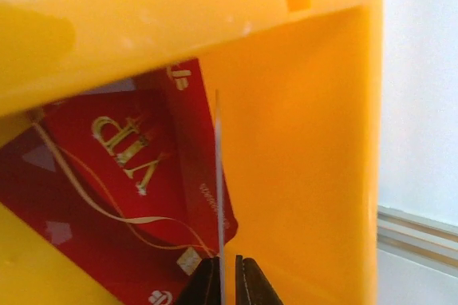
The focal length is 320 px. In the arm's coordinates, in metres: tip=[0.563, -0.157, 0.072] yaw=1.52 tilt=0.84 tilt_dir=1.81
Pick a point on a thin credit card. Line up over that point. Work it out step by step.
Thin credit card: at (219, 182)
Where the gripper would land: (169, 243)
Gap right in the image ≈ 0.023 m
Gap up in the image ≈ 0.019 m
Image right, in the arm's axes = (cos(yaw), sin(yaw)) = (cos(1.52), sin(1.52)) = (0.051, 0.999)
Image up, in the arm's axes = (-sin(yaw), cos(yaw)) = (-0.999, 0.051)
Move = gap right × image right + gap up × image up = 0.023 × (0.051, 0.999) + 0.019 × (-0.999, 0.051) = (-0.018, 0.024) m
Target = tip + move = (0.563, -0.157) + (-0.018, 0.024) = (0.545, -0.133) m
Length of the move = √((-0.018)² + 0.024²) = 0.030 m
Lined up before moving (within 0.02 m)? 0.030 ≥ 0.02, so no
